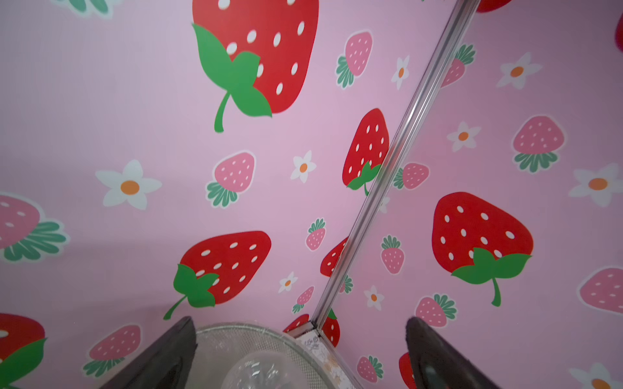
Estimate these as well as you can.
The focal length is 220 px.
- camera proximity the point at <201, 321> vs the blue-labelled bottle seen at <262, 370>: The blue-labelled bottle seen at <262, 370>
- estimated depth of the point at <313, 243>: 57 centimetres
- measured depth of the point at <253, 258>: 46 centimetres
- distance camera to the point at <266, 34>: 29 centimetres
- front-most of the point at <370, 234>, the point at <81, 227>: The point at <81, 227>
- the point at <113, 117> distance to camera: 24 centimetres
